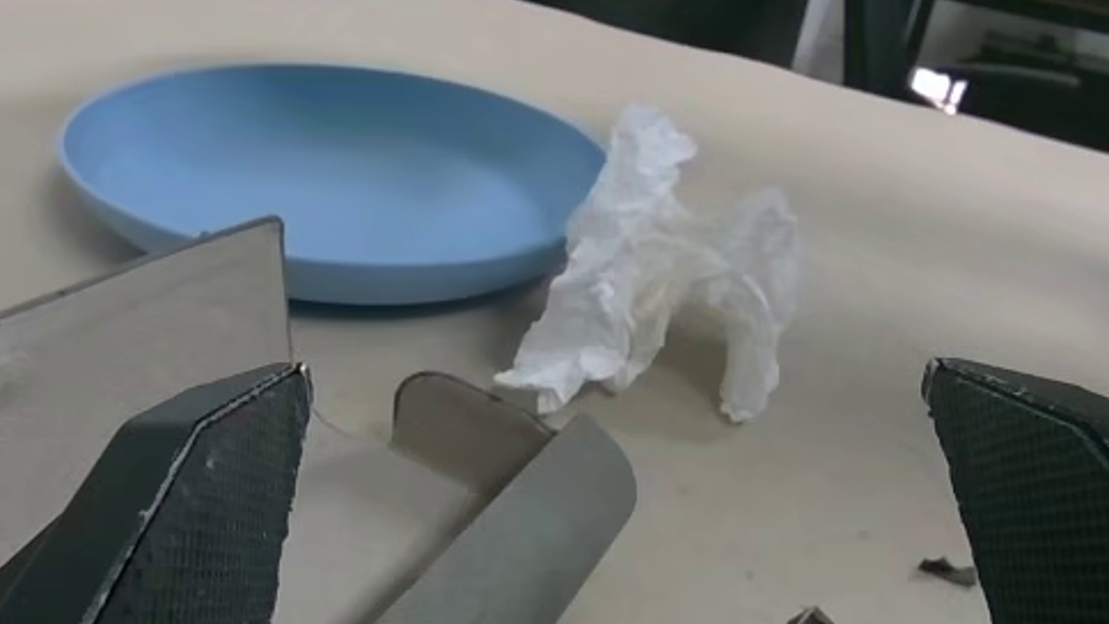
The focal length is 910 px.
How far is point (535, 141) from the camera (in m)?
0.37
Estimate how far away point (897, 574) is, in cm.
20.2
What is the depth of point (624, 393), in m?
0.25
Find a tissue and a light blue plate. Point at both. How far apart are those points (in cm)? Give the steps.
Tissue: at (645, 262), depth ≈ 23.8 cm
Light blue plate: at (420, 189), depth ≈ 34.3 cm
Offset across the image ≈ 8.1 cm
Depth offset = 34.3 - 23.8 = 10.5 cm
Total distance = √(offset across the image² + depth offset²) = √(8.1² + 10.5²) = 13.3 cm
